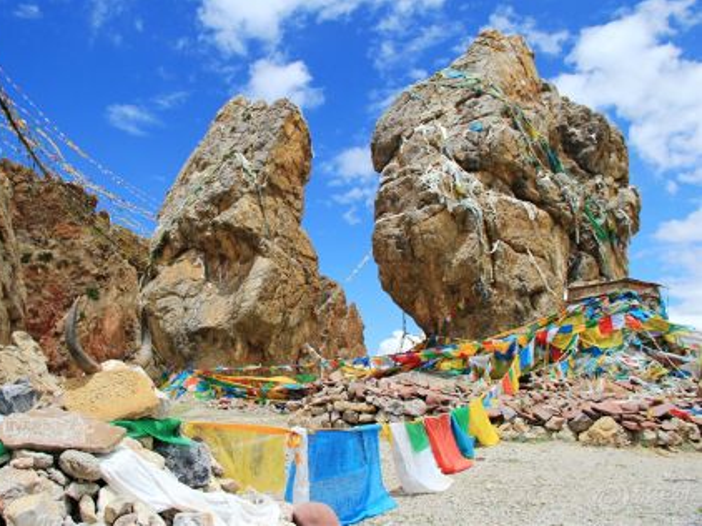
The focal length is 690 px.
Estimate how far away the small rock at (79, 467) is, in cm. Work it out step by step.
Edges: (57, 461), (100, 469)
True span ≈ 25.9 cm
Span in the image = √((100 − 57)² + (469 − 461)²) = 44 px
Distance = focal length × true span / span in the image = 690 × 25.9 / 44 = 406.2 cm
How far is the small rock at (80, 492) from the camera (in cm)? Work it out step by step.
Edges: (65, 488), (99, 490)
True span ≈ 20.0 cm
Span in the image = √((99 − 65)² + (490 − 488)²) = 34 px
Distance = focal length × true span / span in the image = 690 × 20.0 / 34 = 405.9 cm
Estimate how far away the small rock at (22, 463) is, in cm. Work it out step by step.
Edges: (9, 463), (34, 463)
True span ≈ 14.4 cm
Span in the image = 34 − 9 = 25 px
Distance = focal length × true span / span in the image = 690 × 14.4 / 25 = 397.4 cm
